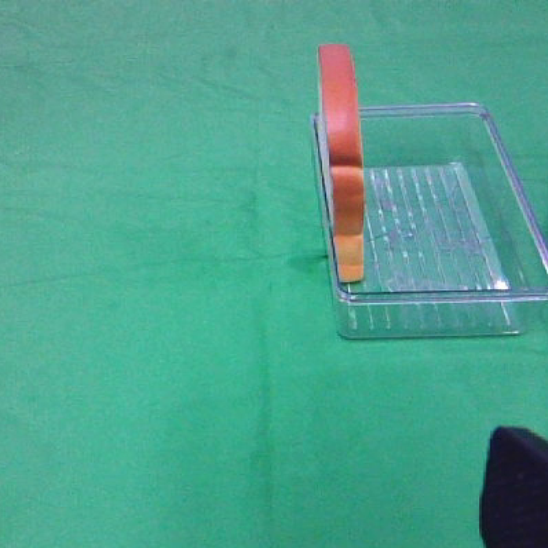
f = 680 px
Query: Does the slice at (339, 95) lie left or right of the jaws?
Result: Right.
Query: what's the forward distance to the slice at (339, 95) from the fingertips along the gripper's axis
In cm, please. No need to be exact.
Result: 31 cm.
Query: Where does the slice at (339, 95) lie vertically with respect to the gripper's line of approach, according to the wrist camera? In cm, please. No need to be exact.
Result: 4 cm up.
